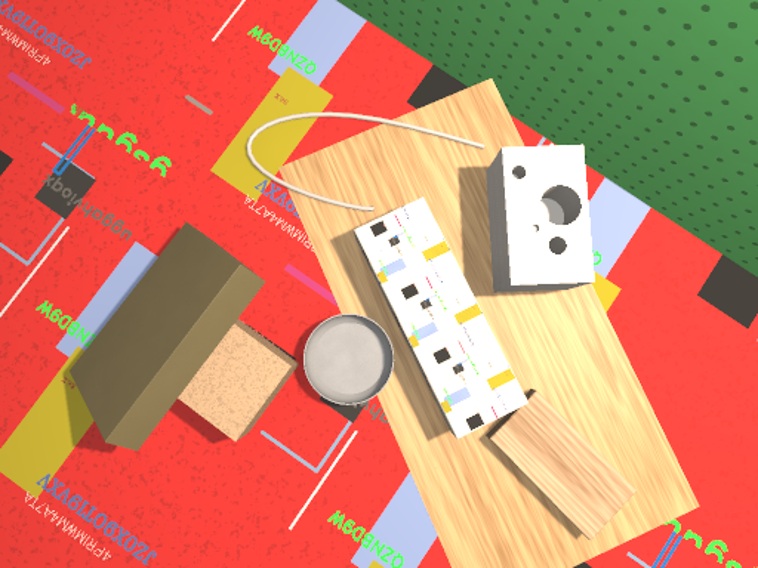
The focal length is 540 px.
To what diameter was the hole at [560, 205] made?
33 mm

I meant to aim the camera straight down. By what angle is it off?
6°

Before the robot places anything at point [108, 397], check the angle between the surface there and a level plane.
39°

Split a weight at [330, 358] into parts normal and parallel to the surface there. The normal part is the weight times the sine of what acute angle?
90°

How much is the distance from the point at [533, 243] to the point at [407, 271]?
103 mm

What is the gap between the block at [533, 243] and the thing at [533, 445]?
87 mm

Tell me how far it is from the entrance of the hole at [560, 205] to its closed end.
40 mm

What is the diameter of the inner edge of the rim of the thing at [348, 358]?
75 mm

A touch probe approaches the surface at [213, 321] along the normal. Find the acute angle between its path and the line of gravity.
51°

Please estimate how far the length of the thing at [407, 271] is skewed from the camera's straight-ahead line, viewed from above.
31°

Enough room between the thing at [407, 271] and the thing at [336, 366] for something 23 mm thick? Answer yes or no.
No

